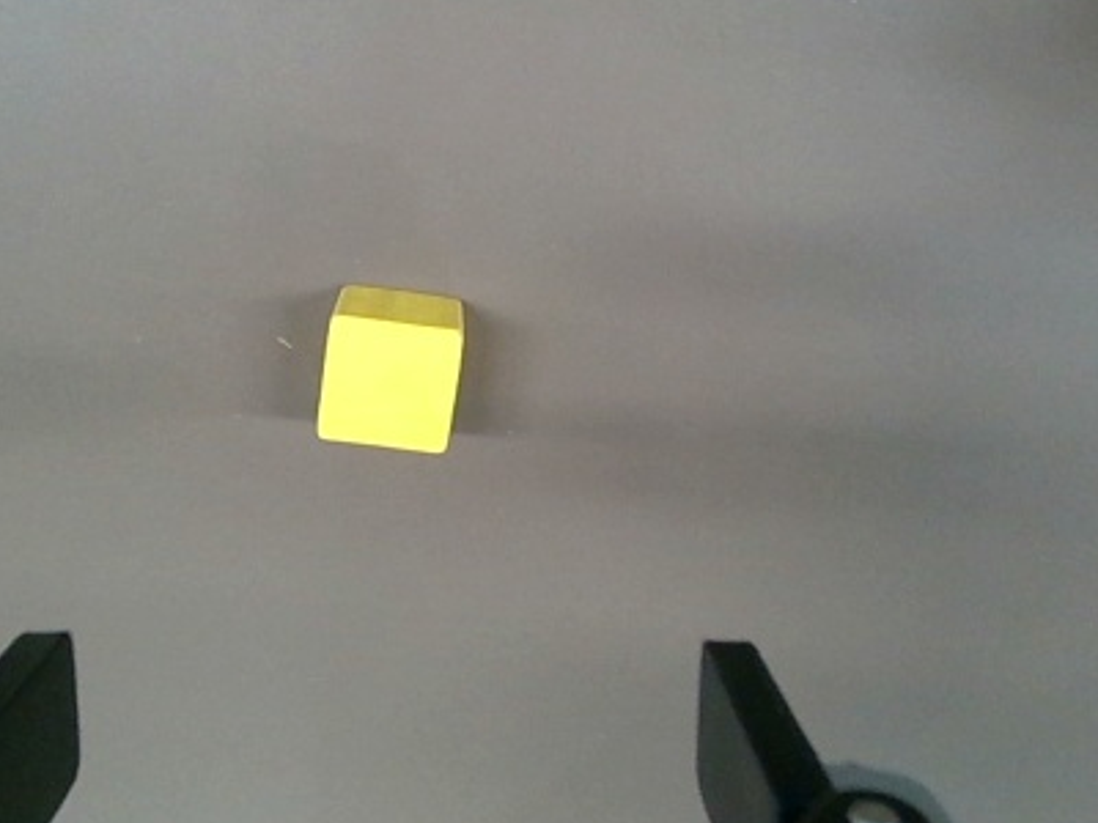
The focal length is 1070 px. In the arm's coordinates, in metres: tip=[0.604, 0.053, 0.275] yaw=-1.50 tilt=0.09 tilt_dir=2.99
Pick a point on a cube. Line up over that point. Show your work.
Cube: at (393, 368)
Spot straight below the gripper: (446, 305)
Gap right in the picture ≈ -0.018 m
Gap up in the picture ≈ -0.019 m
Picture right, in the arm's axes = (cos(yaw), sin(yaw)) = (cos(-1.50), sin(-1.50)) = (0.071, -0.997)
Picture up, in the arm's axes = (-sin(yaw), cos(yaw)) = (0.997, 0.071)
Move = gap right × picture right + gap up × picture up = -0.018 × (0.071, -0.997) + (-0.019) × (0.997, 0.071) = (-0.020, 0.017) m
Goal = tip + move = (0.604, 0.053) + (-0.020, 0.017) = (0.584, 0.070) m
Length of the move = √((-0.020)² + 0.017²) = 0.026 m
Lined up before moving (within 0.02 m)? 0.026 ≥ 0.02, so no
